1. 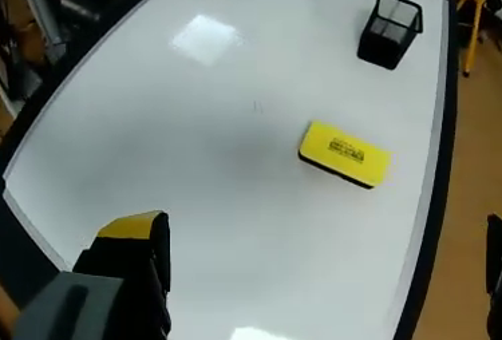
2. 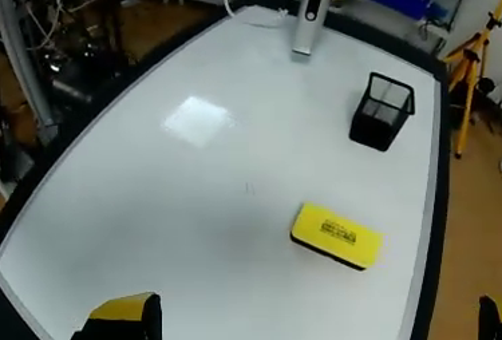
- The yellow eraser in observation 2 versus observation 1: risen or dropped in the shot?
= dropped
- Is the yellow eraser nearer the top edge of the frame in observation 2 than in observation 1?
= no
